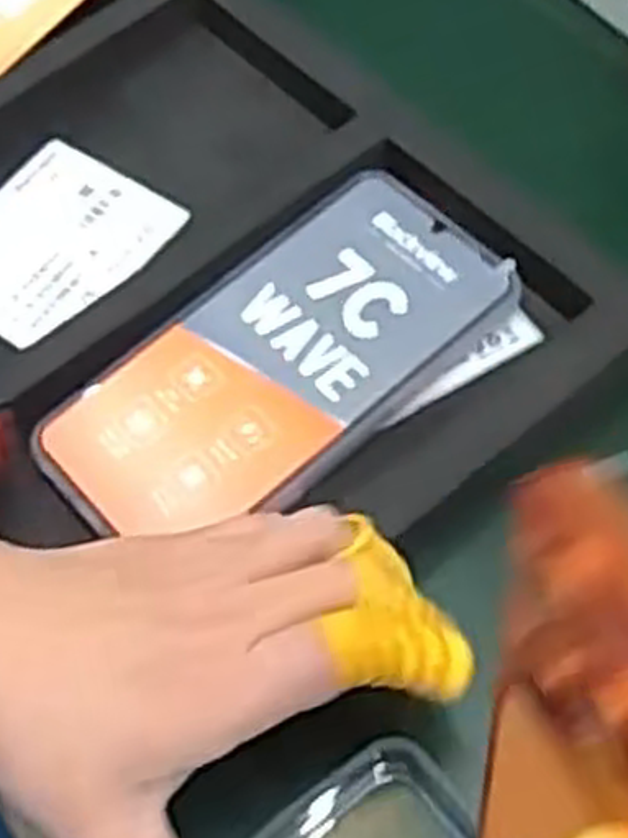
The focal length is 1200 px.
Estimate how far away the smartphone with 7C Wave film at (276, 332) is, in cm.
41.0
